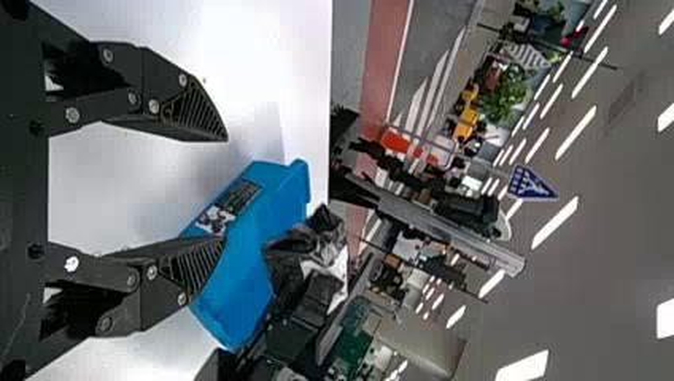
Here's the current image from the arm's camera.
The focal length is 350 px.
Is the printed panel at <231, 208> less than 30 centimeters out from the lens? no
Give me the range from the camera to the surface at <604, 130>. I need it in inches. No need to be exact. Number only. 203
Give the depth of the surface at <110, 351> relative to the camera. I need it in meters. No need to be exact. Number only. 0.41
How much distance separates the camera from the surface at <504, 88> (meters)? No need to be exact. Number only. 10.26
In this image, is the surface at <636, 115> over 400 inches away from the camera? no
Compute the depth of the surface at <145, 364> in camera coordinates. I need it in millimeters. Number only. 481
